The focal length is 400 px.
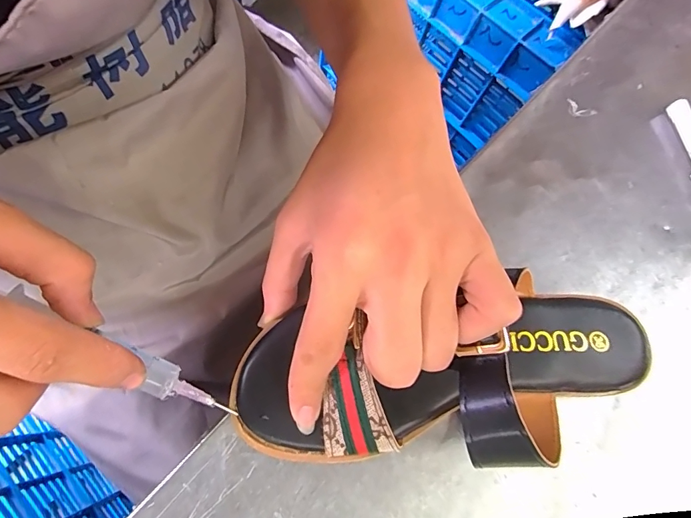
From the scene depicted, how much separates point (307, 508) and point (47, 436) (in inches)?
19.58

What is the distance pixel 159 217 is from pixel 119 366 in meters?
0.16

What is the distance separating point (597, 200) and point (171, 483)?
315 mm

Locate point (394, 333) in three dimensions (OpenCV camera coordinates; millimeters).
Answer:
(19, 31, 166)

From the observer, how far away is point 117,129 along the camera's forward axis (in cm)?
25.0

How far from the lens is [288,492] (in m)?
0.20

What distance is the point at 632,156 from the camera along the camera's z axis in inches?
12.43

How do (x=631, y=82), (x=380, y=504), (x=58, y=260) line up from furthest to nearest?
(x=631, y=82), (x=380, y=504), (x=58, y=260)

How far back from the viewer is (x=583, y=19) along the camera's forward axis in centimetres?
47.9

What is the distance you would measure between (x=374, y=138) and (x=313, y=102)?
264mm

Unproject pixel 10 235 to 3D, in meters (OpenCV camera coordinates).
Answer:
(-0.129, -0.009, 0.141)

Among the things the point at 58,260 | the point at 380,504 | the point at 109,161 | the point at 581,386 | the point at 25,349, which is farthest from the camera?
the point at 109,161

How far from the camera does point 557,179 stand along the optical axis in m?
0.29

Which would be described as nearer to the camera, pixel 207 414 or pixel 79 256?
pixel 79 256

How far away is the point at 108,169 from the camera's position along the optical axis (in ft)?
0.86

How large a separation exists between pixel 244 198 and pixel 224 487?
0.22 meters

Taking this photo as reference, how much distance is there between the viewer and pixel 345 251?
15.9 cm

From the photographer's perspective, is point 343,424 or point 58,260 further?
point 343,424

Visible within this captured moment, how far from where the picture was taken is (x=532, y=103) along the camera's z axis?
0.32 metres

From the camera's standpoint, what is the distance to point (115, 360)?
0.495 ft

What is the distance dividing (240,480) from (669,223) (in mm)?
316

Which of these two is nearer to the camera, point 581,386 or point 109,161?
point 581,386

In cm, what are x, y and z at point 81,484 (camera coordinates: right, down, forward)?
(-34.6, 29.5, 48.8)
